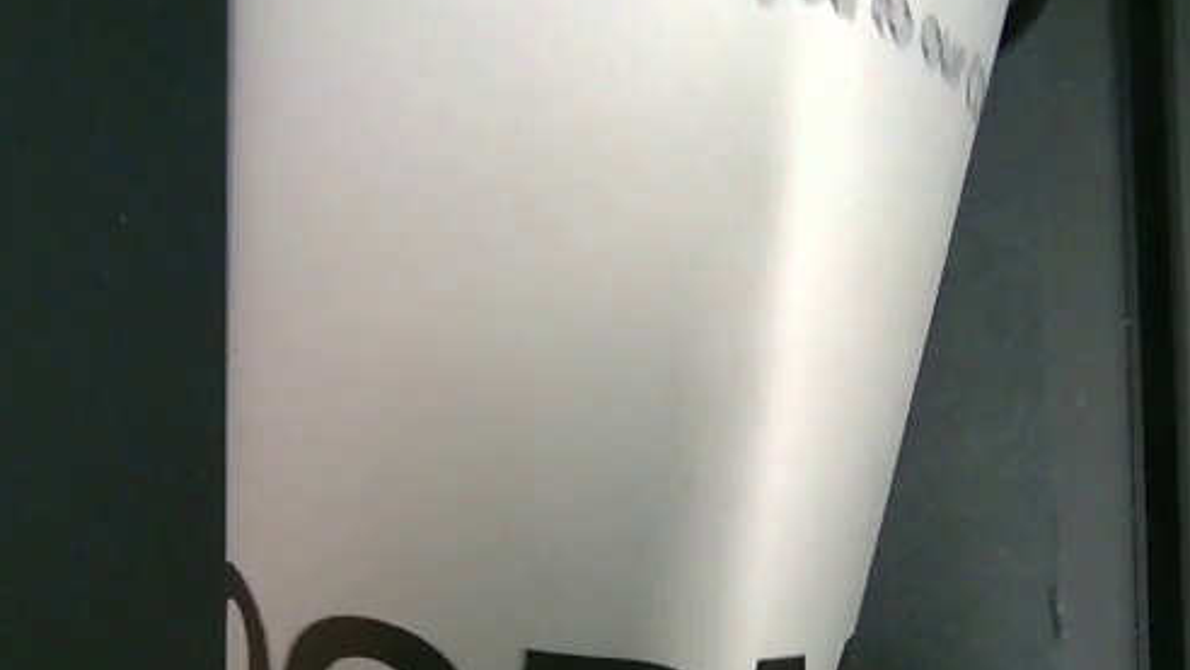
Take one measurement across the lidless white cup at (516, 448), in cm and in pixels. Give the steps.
Actual size ≈ 5.9 cm
Edges: (231, 447), (896, 450)
Size in the image = √((896 - 231)² + (450 - 447)²) = 665 px
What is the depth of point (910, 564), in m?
0.138
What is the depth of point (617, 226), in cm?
6.9
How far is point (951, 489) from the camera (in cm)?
13.9
